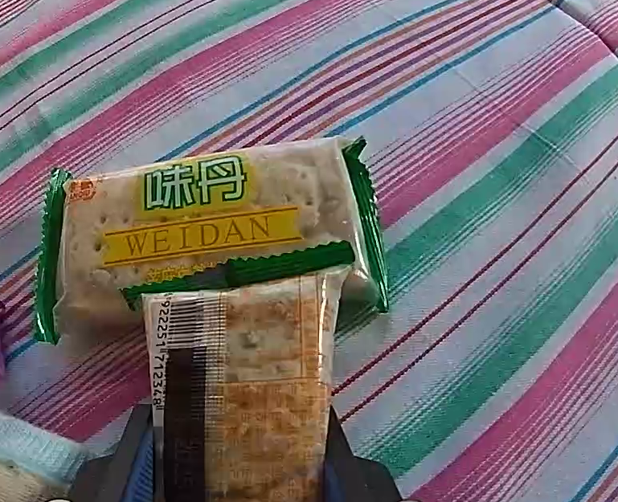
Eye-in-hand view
Camera-wise, the cracker packet located at (258, 448) or the striped bedspread located at (563, 128), which is closer? Answer: The cracker packet
Depth reading at the sock located at (2, 476)? Measure in cm. A rough figure will do. Answer: Approx. 9 cm
What's the depth to pixel (492, 442)? Measure in cm. A rough figure will do. Answer: Approx. 13 cm
Which lies at a shorter distance from the camera: pixel (492, 455) or pixel (134, 161)? Answer: Pixel (492, 455)
Order pixel (458, 214) and pixel (275, 434) by distance to the camera: which is closest? Answer: Pixel (275, 434)
Pixel (443, 251) is it farther from camera than pixel (554, 450)? (Y/N) Answer: Y
Can you estimate how far pixel (458, 214) is from the striped bedspread located at (563, 128)? Measure in cm. A rough figure will do. Answer: Approx. 7 cm
